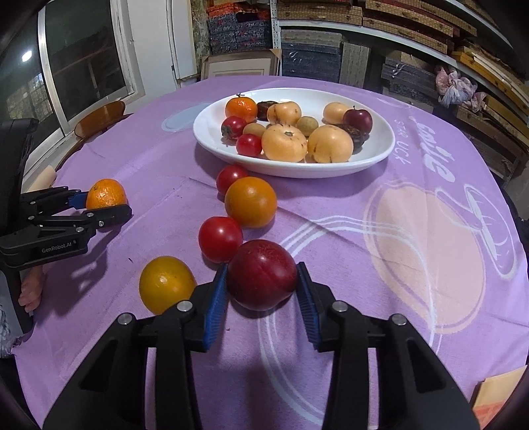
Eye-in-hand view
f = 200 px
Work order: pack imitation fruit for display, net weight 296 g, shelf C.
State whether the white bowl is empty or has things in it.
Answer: It has things in it.
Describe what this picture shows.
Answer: A black gripper holds a dark red round fruit over a purple-covered table, with other red, orange and yellow fruits nearby and a white bowl of assorted produce behind them.
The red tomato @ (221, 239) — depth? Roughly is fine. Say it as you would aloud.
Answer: Twelve centimetres.
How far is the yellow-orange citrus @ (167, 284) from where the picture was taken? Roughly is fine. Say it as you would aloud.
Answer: Ten centimetres.
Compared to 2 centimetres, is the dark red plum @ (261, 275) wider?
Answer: Yes.
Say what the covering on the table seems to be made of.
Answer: It seems to be made of fabric.
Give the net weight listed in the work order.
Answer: 296 g
